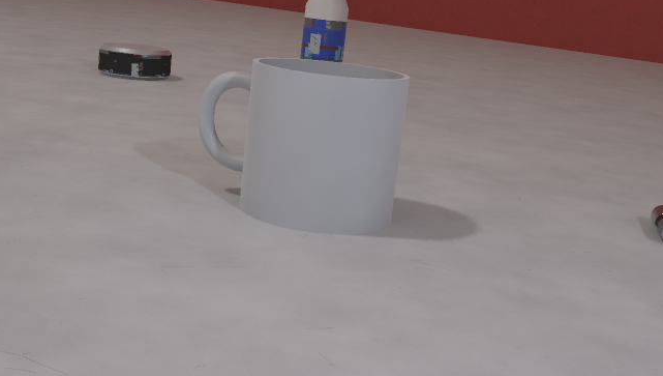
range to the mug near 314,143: 18.0 in
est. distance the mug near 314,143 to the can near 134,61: 23.3 in
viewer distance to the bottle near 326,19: 41.0 in
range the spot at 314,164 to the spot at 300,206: 1.0 in
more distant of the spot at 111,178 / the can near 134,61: the can near 134,61
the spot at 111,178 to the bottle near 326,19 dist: 22.1 in
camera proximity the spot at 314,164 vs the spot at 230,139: the spot at 314,164
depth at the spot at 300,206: 18.3 in
